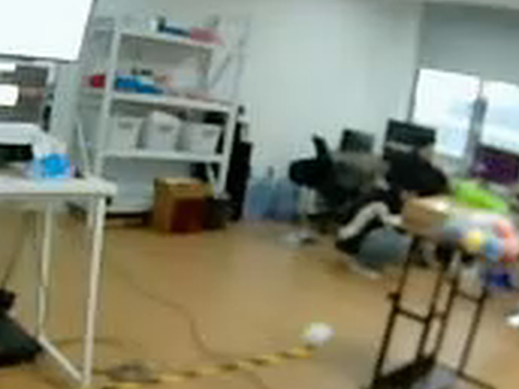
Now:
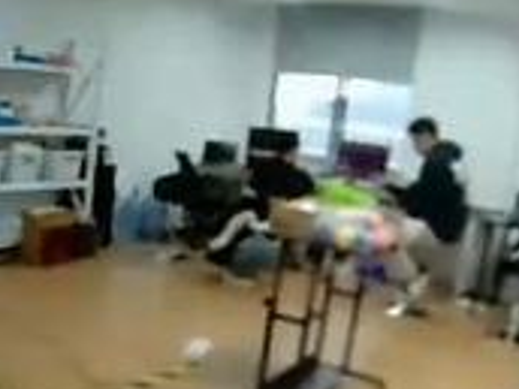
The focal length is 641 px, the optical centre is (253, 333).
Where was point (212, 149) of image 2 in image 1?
[349, 137]
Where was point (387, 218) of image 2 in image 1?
[518, 227]
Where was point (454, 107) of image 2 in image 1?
out of view
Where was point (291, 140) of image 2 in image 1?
[428, 137]
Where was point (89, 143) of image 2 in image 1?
[227, 119]
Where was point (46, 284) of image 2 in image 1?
[174, 253]
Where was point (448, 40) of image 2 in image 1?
out of view
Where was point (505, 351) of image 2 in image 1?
out of view
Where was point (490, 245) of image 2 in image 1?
out of view
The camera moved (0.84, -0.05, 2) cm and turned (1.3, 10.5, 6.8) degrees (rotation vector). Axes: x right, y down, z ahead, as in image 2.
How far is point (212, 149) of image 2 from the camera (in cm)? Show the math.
Same point in image 1: (349, 137)
Lens distortion: too large to triangulate
Estimated depth ~ 568.0 cm
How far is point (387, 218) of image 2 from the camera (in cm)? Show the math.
Same point in image 1: (518, 227)
Lens distortion: too large to triangulate
Estimated depth ~ 233.4 cm
